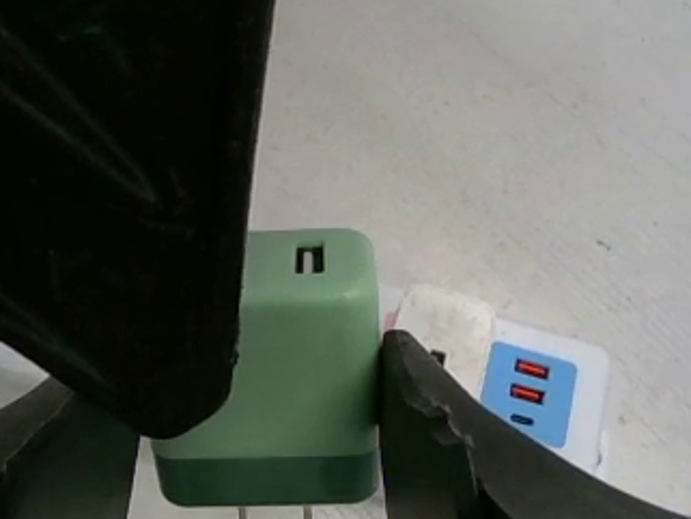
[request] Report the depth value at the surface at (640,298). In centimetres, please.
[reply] 37.5 centimeters.
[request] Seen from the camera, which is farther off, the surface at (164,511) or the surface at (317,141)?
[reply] The surface at (317,141).
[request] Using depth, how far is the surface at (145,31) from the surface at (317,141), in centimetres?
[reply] 31.4 centimeters.
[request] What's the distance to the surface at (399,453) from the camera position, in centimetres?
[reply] 11.6 centimeters.
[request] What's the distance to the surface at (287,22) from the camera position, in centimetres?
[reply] 41.3 centimeters.
